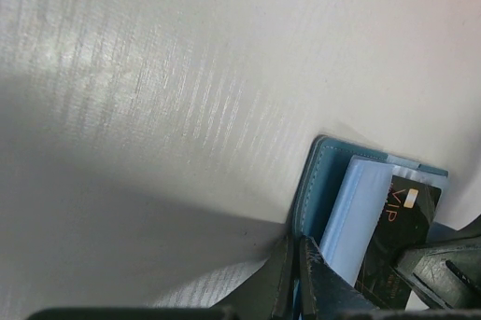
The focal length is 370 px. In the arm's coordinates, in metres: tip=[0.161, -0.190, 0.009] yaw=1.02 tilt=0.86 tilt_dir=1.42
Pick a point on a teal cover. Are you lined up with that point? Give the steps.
Teal cover: pixel (318, 190)
Spot straight below the gripper: (280, 240)
Gap right in the image ≈ 0.019 m
Gap up in the image ≈ 0.016 m
Image right, in the arm's axes = (cos(yaw), sin(yaw)) = (cos(1.02), sin(1.02)) = (0.523, 0.852)
Image up, in the arm's axes = (-sin(yaw), cos(yaw)) = (-0.852, 0.523)
Move = gap right * image right + gap up * image up = 0.019 * (0.523, 0.852) + 0.016 * (-0.852, 0.523) = (-0.004, 0.025) m
Target = tip + move = (0.161, -0.190) + (-0.004, 0.025) = (0.157, -0.165) m
Distance to move = sqrt((-0.004)^2 + 0.025^2) = 0.025 m
Lined up (within 0.02 m)? 0.025 >= 0.02, so no
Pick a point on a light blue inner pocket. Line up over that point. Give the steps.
Light blue inner pocket: pixel (360, 215)
Spot straight below the gripper: (280, 240)
Gap right in the image ≈ 0.043 m
Gap up in the image ≈ -0.005 m (measured in the arm's xy plane; from this camera angle, the point appears above the landing spot)
Image right, in the arm's axes = (cos(yaw), sin(yaw)) = (cos(1.02), sin(1.02)) = (0.523, 0.852)
Image up, in the arm's axes = (-sin(yaw), cos(yaw)) = (-0.852, 0.523)
Move = gap right * image right + gap up * image up = 0.043 * (0.523, 0.852) + (-0.005) * (-0.852, 0.523) = (0.027, 0.034) m
Target = tip + move = (0.161, -0.190) + (0.027, 0.034) = (0.188, -0.156) m
Distance to move = sqrt(0.027^2 + 0.034^2) = 0.043 m
Lined up before moving (within 0.02 m)? 0.043 >= 0.02, so no
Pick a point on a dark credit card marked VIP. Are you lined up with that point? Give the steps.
Dark credit card marked VIP: pixel (406, 225)
Spot straight below the gripper: (280, 240)
Gap right in the image ≈ 0.091 m
Gap up in the image ≈ -0.035 m (measured in the arm's xy plane; from this camera angle, the point appears above the landing spot)
Image right, in the arm's axes = (cos(yaw), sin(yaw)) = (cos(1.02), sin(1.02)) = (0.523, 0.852)
Image up, in the arm's axes = (-sin(yaw), cos(yaw)) = (-0.852, 0.523)
Move = gap right * image right + gap up * image up = 0.091 * (0.523, 0.852) + (-0.035) * (-0.852, 0.523) = (0.077, 0.059) m
Target = tip + move = (0.161, -0.190) + (0.077, 0.059) = (0.238, -0.131) m
Distance to move = sqrt(0.077^2 + 0.059^2) = 0.097 m
Lined up (within 0.02 m)? 0.097 >= 0.02, so no
